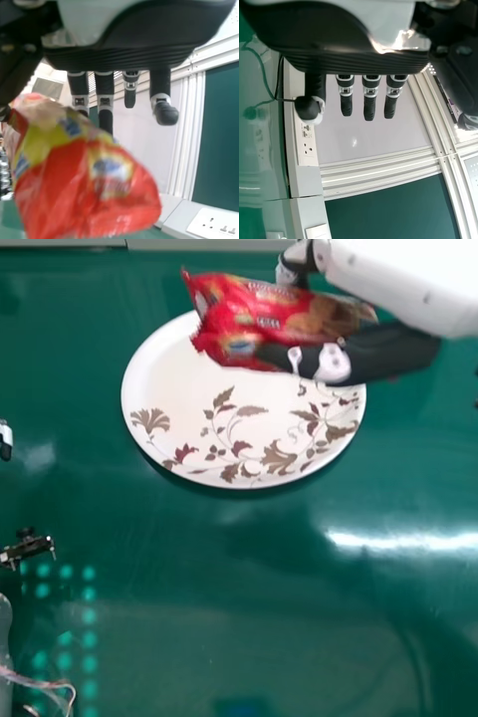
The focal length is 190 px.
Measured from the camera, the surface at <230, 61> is 55 centimetres away.
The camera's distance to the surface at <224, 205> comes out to 45 centimetres.
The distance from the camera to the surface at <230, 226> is 36 centimetres.
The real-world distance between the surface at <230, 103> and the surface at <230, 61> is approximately 15 centimetres.
